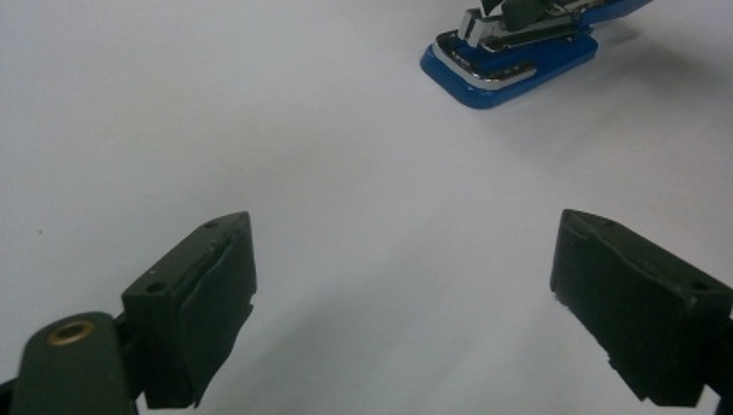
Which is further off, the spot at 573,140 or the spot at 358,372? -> The spot at 573,140
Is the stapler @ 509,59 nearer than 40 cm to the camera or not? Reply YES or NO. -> YES
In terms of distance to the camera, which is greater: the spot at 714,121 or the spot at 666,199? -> The spot at 714,121
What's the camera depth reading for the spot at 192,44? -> Roughly 21.8 cm
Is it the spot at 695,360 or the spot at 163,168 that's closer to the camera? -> The spot at 695,360
